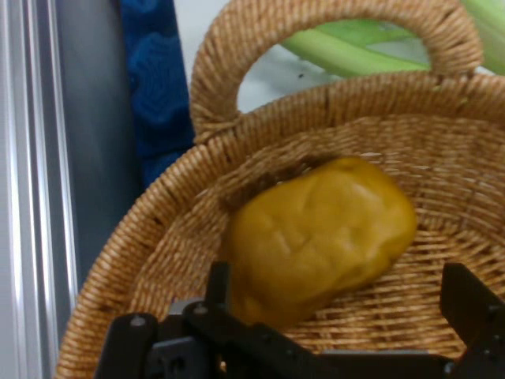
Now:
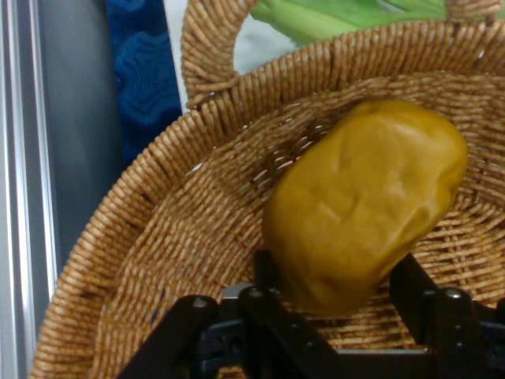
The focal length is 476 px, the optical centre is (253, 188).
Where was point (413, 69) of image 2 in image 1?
[402, 111]
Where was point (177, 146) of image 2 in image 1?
[186, 177]
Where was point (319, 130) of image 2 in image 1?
[317, 158]
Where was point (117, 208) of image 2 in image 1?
[132, 232]
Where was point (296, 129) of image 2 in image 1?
[295, 157]
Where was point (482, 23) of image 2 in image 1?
[463, 76]
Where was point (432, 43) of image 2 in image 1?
[418, 92]
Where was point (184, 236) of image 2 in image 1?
[191, 252]
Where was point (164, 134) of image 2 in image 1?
[174, 166]
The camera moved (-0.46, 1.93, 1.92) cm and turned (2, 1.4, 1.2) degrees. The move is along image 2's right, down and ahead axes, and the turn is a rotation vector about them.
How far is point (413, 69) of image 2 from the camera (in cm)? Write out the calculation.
Match in image 1: (402, 111)
Lens distortion: small
Corrected for the turn = (402, 111) rotated by (-2, -1.4, -1.2) degrees = (387, 126)
Parallax in y = 126 - 69 = 57 px
Pixels from centre = 126 - 188 = -62 px
Depth = (focal length * move down - pixels from centre * move ahead) / parallax = (476 * 1.93 - (-62) * 1.92) / 57 = (918.68 - (-119.04)) / 57 = 1037.72 / 57 = 18.2 cm
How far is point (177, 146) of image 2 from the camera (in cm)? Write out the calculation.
Match in image 1: (186, 177)
Lens distortion: small
Corrected for the turn = (186, 177) rotated by (-2, -1.4, -1.2) degrees = (174, 195)
Parallax in y = 195 - 146 = 49 px
Pixels from centre = 195 - 188 = 7 px
Depth = (focal length * move down - pixels from centre * move ahead) / parallax = (476 * 1.93 - 7 * 1.92) / 49 = (918.68 - 13.44) / 49 = 905.24 / 49 = 18.5 cm
